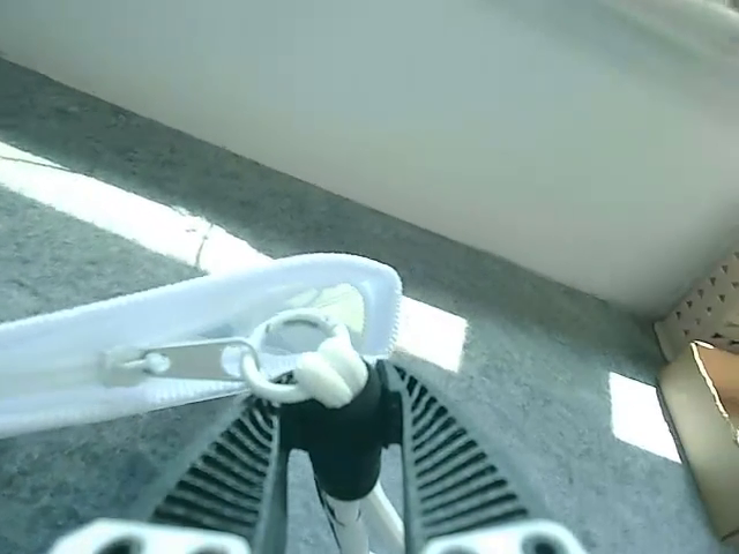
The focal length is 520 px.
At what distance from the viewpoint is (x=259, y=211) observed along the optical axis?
0.458 metres

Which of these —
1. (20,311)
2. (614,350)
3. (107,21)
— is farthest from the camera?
(614,350)

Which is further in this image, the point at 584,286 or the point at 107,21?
the point at 584,286

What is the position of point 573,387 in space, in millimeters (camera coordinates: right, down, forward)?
(163, 94, 449)

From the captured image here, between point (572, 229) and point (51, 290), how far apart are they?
44.0cm

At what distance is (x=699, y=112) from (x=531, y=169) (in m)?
0.140

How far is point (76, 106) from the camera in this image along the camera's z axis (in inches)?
18.40

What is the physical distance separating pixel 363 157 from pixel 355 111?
44 millimetres

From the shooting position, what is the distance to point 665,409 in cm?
47.7

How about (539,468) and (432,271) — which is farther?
(432,271)

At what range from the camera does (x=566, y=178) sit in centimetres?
48.4

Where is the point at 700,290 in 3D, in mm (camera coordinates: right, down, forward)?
(323, 13, 532)

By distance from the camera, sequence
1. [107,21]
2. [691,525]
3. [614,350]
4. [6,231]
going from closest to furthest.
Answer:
1. [6,231]
2. [691,525]
3. [107,21]
4. [614,350]

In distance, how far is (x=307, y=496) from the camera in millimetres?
287

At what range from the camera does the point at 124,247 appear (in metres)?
0.369

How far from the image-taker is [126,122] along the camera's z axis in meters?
0.478

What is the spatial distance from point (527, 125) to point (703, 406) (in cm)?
28.5

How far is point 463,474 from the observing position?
89 millimetres

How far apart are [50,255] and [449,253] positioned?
0.339 meters

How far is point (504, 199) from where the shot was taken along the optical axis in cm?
50.3

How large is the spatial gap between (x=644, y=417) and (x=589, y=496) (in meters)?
0.128

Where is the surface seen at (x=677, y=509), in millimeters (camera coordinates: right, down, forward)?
(220, 174, 390)

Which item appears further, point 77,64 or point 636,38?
point 77,64
